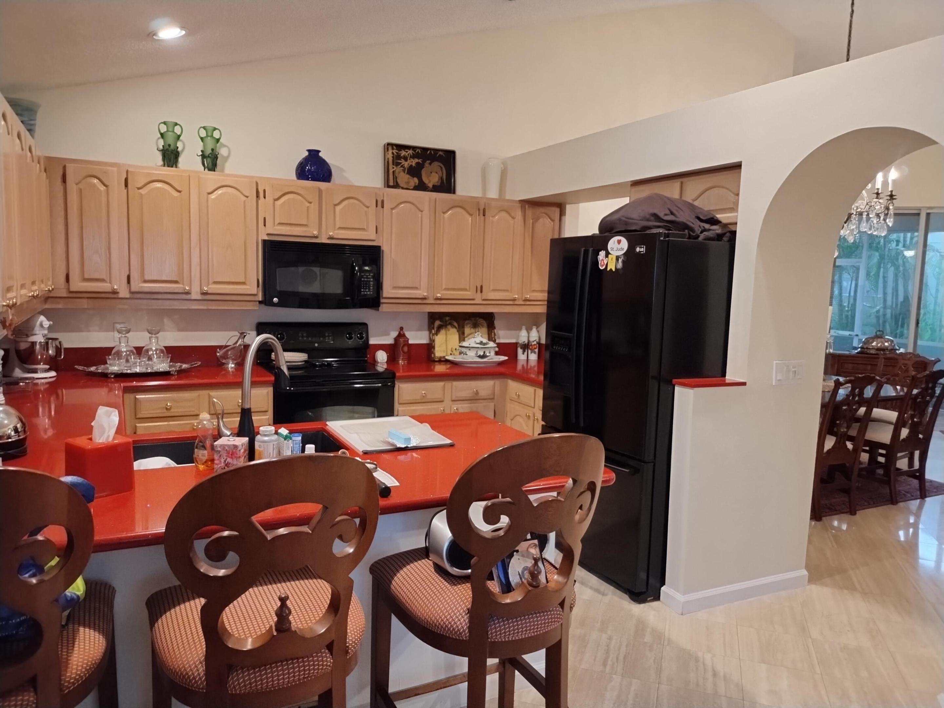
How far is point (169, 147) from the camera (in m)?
3.981
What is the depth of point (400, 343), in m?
4.856
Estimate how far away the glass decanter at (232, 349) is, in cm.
436.1
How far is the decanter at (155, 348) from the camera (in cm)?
418.7
